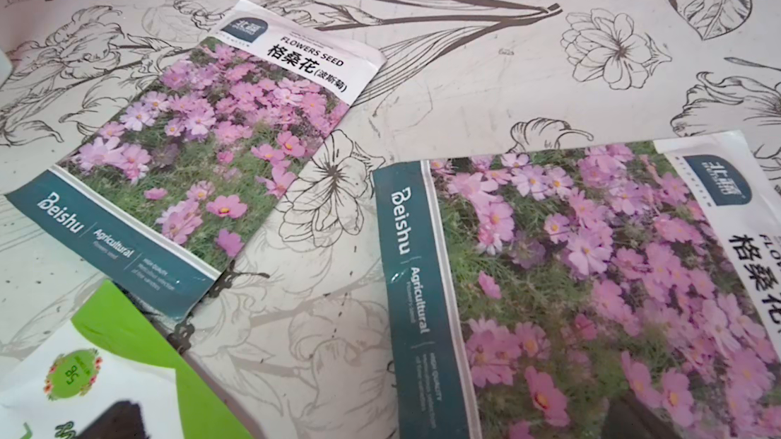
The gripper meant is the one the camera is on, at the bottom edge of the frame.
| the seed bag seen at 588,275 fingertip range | 5 inches |
